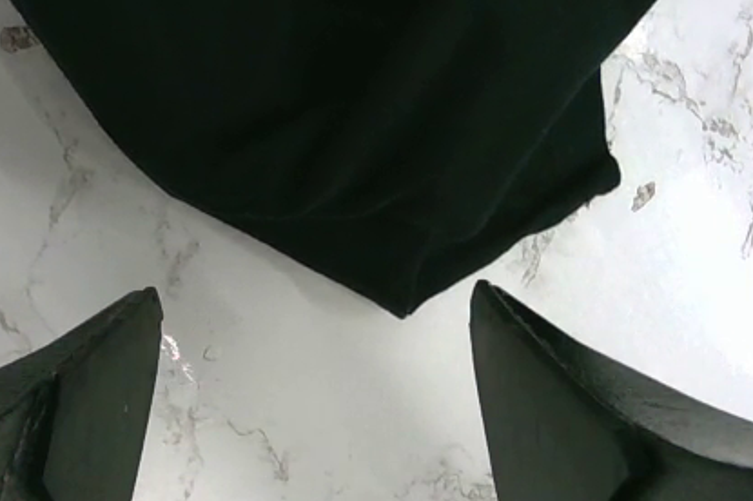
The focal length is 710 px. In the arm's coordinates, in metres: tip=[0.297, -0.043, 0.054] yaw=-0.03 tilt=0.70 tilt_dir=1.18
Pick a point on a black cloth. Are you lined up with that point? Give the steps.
Black cloth: at (336, 0)
Spot straight below the gripper: (268, 250)
Offset right in the picture ≈ 0.018 m
Offset up in the picture ≈ 0.064 m
Picture right, in the arm's axes = (cos(yaw), sin(yaw)) = (cos(-0.03), sin(-0.03)) = (1.000, -0.030)
Picture up, in the arm's axes = (-sin(yaw), cos(yaw)) = (0.030, 1.000)
Move = offset right · picture right + offset up · picture up = 0.018 · (1.000, -0.030) + 0.064 · (0.030, 1.000) = (0.020, 0.063) m
Goal = tip + move = (0.297, -0.043) + (0.020, 0.063) = (0.317, 0.020) m
Length of the move = √(0.020² + 0.063²) = 0.066 m
Lined up (within 0.02 m)? 0.066 ≥ 0.02, so no
